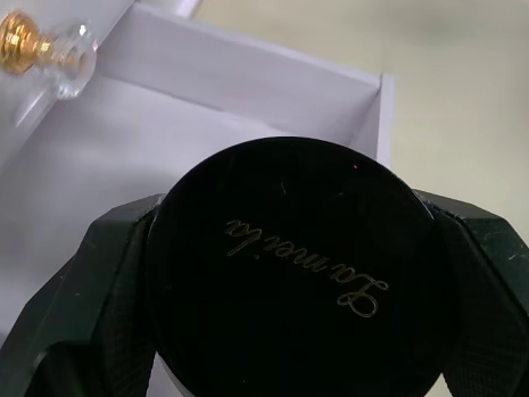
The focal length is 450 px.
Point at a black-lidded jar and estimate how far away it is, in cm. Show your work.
Position in the image: (302, 291)
Edges: (147, 292), (452, 287)
Apparent size = sqrt((452 - 147)^2 + (292 - 287)^2) = 305 px
Actual size: about 4.9 cm
Distance from the camera = focal length * actual size / apparent size = 450 * 4.9 / 305 = 7.2 cm
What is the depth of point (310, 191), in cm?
8.0
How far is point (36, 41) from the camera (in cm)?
10.4
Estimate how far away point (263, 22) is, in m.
0.28
